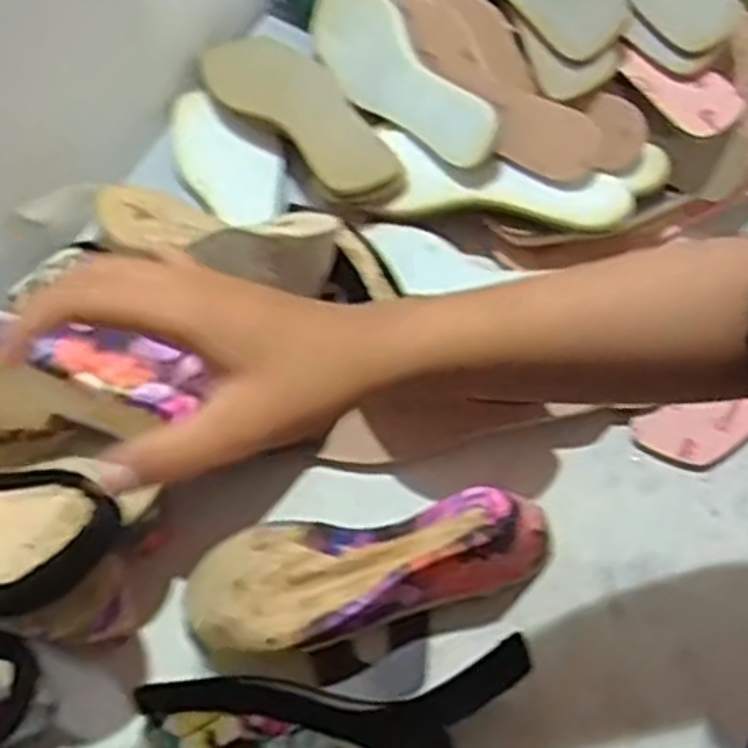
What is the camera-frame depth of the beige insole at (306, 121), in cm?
76.7
